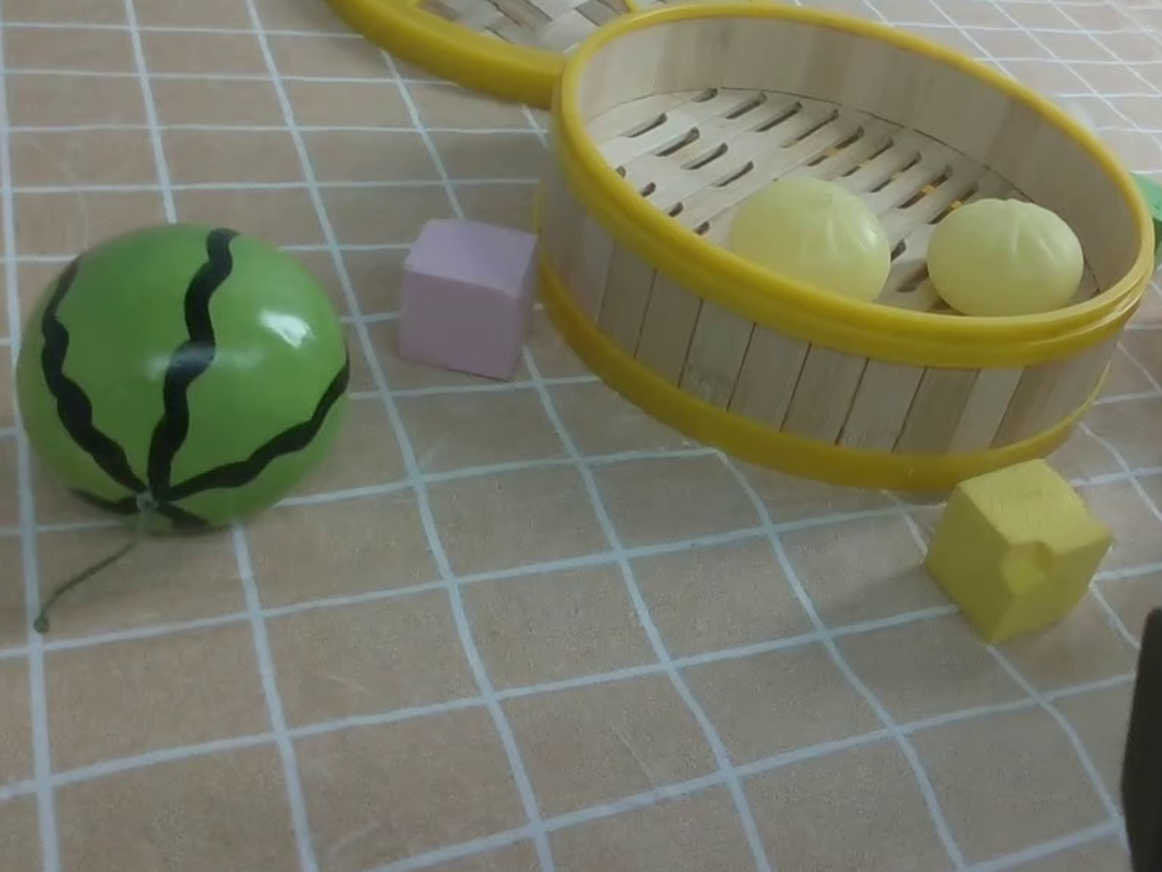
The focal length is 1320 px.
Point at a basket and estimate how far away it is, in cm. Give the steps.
Pixel: (897, 396)
Opposite edges: (557, 157), (1114, 343)
Apparent size = sqrt((1114 - 557)**2 + (343 - 157)**2) = 587 px
Actual size ~ 19.3 cm
Distance from the camera = focal length * actual size / apparent size = 1320 * 19.3 / 587 = 43.4 cm
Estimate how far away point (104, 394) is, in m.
0.304
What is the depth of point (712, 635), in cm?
36.5
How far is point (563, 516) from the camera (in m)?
0.387
